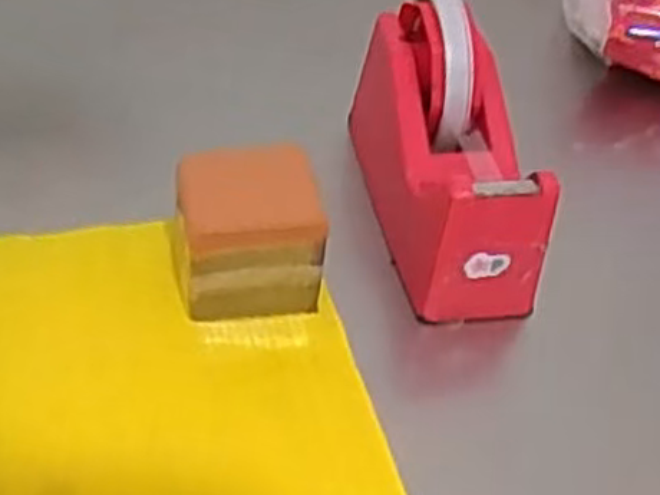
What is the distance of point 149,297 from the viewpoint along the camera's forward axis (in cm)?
46.3

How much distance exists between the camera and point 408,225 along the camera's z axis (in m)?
0.495

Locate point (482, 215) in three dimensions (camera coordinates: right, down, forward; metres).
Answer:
(0.067, -0.014, 0.446)

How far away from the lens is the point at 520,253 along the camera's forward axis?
1.530ft

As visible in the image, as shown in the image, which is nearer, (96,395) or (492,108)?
(96,395)

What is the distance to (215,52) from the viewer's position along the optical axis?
77.0 centimetres

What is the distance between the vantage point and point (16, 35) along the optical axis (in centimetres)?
69.8

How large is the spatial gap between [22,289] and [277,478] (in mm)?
150

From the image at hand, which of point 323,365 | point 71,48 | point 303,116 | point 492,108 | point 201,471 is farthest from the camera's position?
point 303,116

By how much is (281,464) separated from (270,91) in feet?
1.431

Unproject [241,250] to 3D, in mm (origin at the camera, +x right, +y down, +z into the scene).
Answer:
(-39, 1, 438)

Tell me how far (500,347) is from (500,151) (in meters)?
0.100

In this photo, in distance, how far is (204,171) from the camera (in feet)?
1.488

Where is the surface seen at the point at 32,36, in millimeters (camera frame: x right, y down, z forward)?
(-214, -152, 705)

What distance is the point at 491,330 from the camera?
51.9cm

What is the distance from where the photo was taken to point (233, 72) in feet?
2.556

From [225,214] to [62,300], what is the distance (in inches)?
3.49

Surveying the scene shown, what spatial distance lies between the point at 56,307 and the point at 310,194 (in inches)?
5.02

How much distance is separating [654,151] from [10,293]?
385 millimetres

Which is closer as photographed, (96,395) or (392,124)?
(96,395)

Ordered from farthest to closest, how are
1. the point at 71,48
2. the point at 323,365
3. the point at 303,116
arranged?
1. the point at 303,116
2. the point at 71,48
3. the point at 323,365

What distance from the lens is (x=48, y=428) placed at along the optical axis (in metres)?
0.412

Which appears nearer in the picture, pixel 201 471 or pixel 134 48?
pixel 201 471
